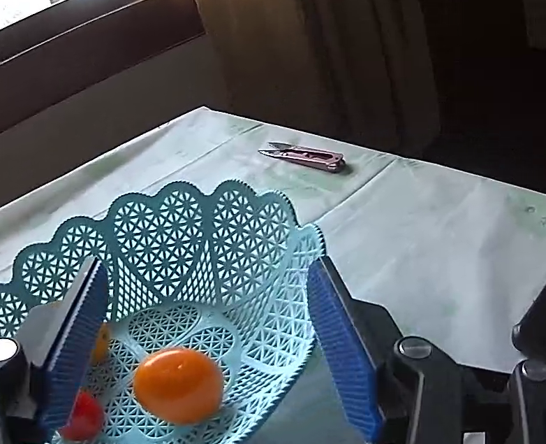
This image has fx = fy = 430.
<question>the depth at point x=135, y=291?</question>
<answer>27.7 centimeters</answer>
<question>the camera and point x=543, y=98 less than 100 centimeters apart?</question>
<answer>no</answer>
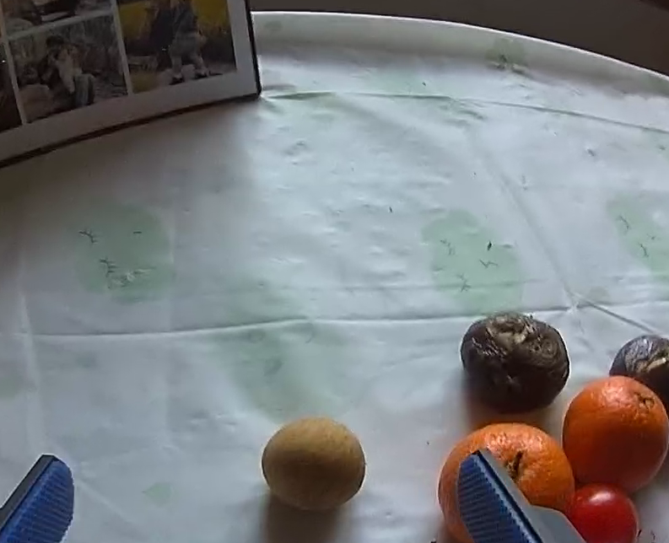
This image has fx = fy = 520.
<question>the depth at point x=387, y=300?</question>
<answer>20.3 centimeters</answer>
<question>the camera and point x=186, y=148 less than 10 centimeters apart?</question>
<answer>no</answer>
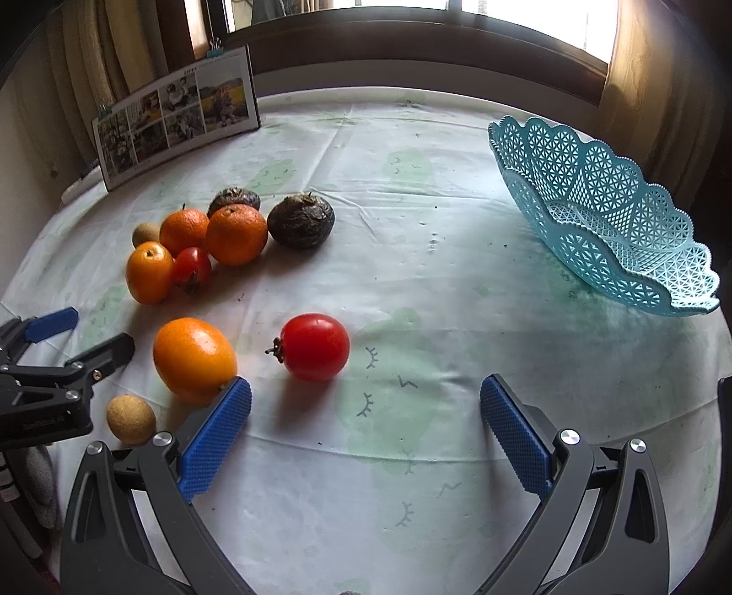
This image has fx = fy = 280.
<question>the depth at point x=516, y=181?</question>
<answer>11.9 centimeters</answer>
<question>the camera and point x=555, y=306 less than 8 centimeters apart?</question>
<answer>no</answer>
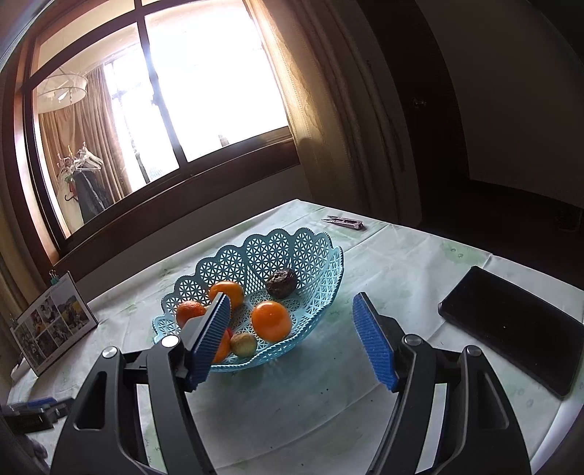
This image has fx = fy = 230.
<question>the depth at point x=161, y=271?</question>
<answer>46.1 centimeters</answer>
<question>the camera and point x=228, y=362 less than 8 centimeters apart?</question>
<answer>no</answer>
